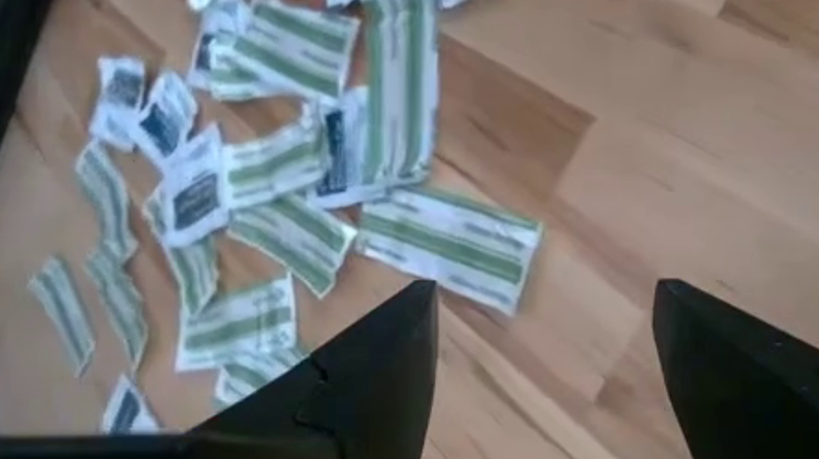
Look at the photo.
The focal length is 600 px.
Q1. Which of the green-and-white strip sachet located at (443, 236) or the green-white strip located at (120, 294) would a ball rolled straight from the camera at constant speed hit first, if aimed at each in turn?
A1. the green-and-white strip sachet

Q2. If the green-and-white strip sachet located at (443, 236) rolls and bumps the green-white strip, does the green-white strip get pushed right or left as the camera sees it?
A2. left

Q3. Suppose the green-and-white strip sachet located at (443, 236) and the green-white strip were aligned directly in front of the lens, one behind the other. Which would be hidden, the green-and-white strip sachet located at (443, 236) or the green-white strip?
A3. the green-white strip

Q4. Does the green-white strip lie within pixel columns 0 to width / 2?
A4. yes

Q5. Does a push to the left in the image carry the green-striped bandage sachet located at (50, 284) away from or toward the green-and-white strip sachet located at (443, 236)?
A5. away from

